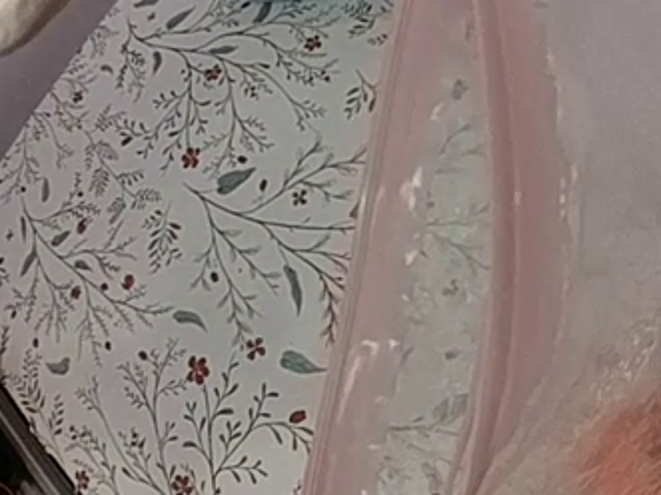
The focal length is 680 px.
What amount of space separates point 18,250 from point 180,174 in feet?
0.613

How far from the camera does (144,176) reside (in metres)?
0.528

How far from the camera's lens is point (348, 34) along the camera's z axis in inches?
19.19

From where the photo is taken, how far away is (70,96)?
617mm

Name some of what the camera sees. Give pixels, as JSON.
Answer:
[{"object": "pinkish zipper", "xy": [534, 164]}]

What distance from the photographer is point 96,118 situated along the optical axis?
0.584 m

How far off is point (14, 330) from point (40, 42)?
306mm

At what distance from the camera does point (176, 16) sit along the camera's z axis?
0.586 m

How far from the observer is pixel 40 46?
659mm

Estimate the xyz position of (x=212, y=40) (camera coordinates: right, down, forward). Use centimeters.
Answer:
(-10.2, -17.1, 55.1)

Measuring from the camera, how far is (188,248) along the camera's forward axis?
18.96 inches

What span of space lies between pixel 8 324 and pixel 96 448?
6.20 inches

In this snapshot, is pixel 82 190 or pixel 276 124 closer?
pixel 276 124

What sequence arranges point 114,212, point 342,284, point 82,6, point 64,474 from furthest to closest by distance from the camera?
1. point 82,6
2. point 114,212
3. point 64,474
4. point 342,284

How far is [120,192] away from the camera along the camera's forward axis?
1.753 feet

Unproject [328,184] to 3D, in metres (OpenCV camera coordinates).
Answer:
(-0.001, -0.041, 0.447)

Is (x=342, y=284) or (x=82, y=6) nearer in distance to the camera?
(x=342, y=284)

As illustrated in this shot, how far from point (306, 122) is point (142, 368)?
0.681ft
